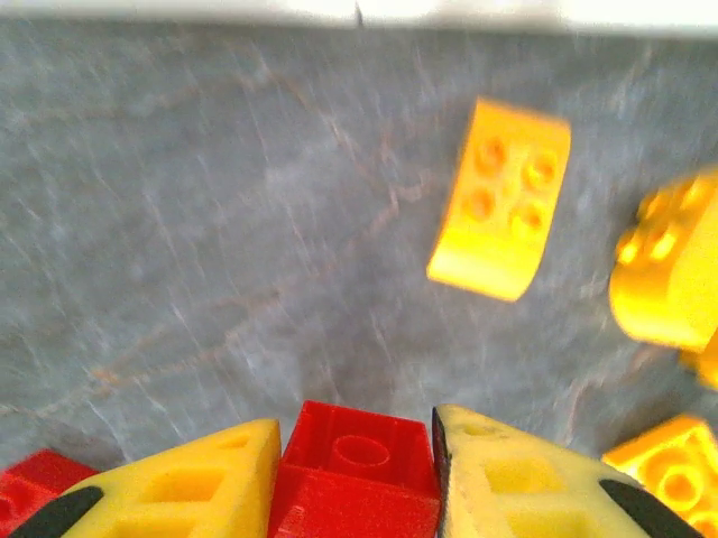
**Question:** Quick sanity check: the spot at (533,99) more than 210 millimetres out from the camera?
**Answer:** no

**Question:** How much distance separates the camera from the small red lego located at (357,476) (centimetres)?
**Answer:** 8.7 centimetres

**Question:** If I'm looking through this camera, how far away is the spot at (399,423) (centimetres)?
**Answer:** 10.1 centimetres

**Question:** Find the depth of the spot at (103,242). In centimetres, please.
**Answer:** 16.0 centimetres

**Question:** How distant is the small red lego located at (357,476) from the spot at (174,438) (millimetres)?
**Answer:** 98 millimetres

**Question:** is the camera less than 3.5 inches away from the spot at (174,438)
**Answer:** no

